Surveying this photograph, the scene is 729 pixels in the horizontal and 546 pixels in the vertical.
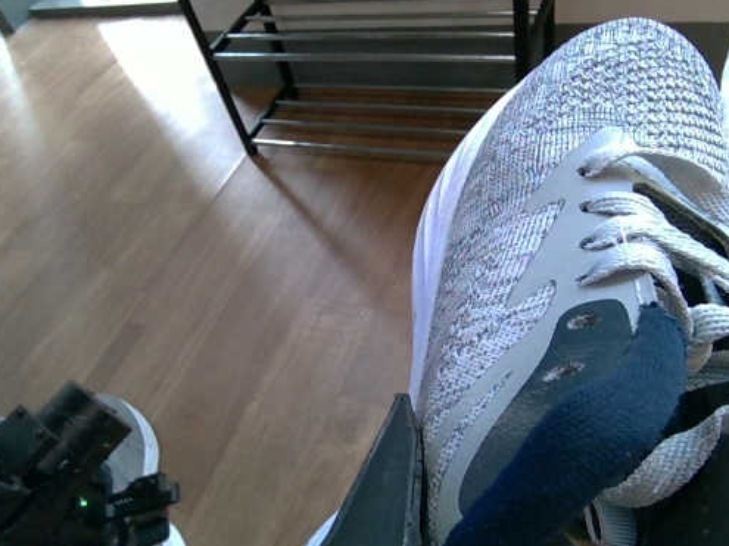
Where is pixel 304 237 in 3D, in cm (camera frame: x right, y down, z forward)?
(-9.8, -5.7, 96.3)

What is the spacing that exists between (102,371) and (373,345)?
41.0 cm

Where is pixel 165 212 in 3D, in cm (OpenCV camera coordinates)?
(-36.8, -11.2, 109.7)

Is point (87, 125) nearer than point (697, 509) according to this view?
No

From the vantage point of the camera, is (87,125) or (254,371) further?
(87,125)

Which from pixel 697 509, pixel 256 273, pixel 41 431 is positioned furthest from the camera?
pixel 256 273

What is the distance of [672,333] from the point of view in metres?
0.072

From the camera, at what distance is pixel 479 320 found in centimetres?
9.5

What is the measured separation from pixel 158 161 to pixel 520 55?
76.2 cm

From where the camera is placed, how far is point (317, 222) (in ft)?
3.216

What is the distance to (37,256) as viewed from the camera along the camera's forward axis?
109.3 centimetres

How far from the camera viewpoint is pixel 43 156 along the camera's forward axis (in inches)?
52.38

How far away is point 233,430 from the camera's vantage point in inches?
29.53

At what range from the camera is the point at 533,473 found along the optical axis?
0.062 metres

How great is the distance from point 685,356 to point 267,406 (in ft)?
2.391

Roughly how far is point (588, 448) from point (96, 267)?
109.4 centimetres

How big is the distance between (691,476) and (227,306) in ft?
2.771

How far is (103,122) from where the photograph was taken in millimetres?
1380

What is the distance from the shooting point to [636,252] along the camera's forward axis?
0.275ft

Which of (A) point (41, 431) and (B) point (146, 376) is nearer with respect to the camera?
(A) point (41, 431)

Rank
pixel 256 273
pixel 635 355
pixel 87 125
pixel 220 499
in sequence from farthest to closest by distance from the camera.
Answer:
pixel 87 125 → pixel 256 273 → pixel 220 499 → pixel 635 355

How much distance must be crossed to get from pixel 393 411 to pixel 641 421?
0.037 meters

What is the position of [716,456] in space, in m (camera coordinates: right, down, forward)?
(0.060, 0.031, 0.096)
